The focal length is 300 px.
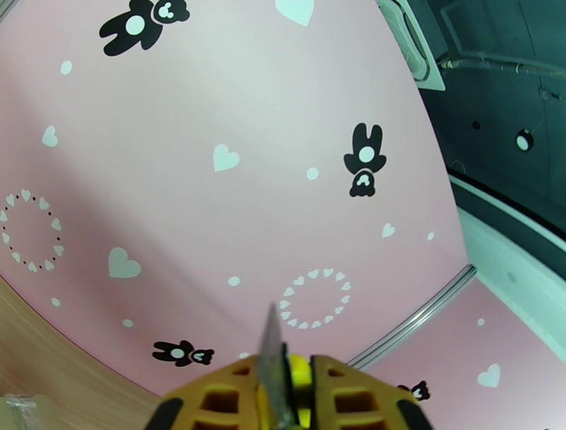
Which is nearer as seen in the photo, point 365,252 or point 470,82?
point 365,252

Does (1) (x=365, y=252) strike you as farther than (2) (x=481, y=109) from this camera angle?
No

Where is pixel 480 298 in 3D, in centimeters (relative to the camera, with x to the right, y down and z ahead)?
(57.1, 23.1, 71.2)

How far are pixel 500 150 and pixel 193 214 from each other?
324.2 centimetres

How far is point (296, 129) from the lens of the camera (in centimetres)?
48.5

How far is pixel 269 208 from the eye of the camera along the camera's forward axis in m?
0.528

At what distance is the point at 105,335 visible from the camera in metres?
0.518

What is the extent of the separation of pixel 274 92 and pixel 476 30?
2366 mm

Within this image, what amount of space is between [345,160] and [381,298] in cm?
38.5

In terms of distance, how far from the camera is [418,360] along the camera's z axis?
2.298ft

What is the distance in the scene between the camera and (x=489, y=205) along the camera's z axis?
2.339m

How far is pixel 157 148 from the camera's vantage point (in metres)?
0.422

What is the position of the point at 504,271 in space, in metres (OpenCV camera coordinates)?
(2.151, 0.517, 2.290)

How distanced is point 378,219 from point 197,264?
37.9 cm

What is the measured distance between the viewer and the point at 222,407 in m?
0.071

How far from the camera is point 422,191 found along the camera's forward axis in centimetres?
62.5

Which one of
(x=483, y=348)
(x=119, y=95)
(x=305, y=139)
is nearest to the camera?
(x=119, y=95)
